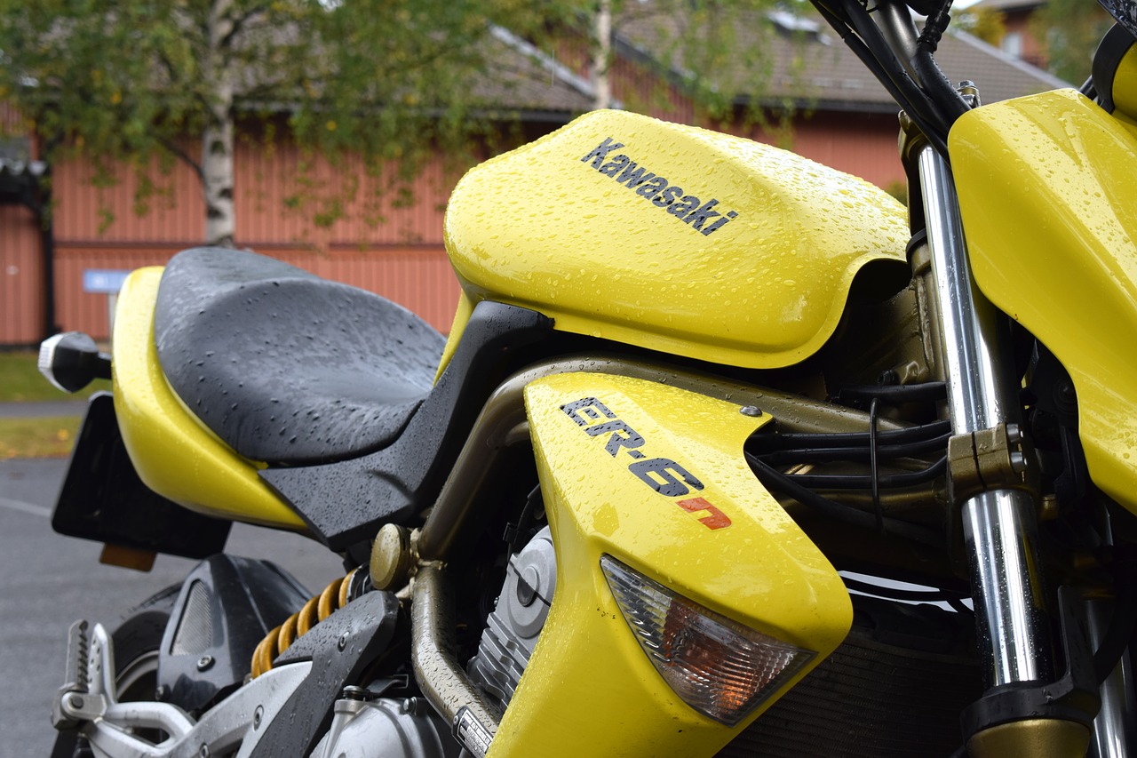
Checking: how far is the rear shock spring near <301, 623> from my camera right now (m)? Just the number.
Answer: 2.07
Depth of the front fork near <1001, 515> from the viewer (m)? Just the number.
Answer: 1.40
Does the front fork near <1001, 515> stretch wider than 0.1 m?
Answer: No
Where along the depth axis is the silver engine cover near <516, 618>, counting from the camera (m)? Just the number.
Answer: 1.69
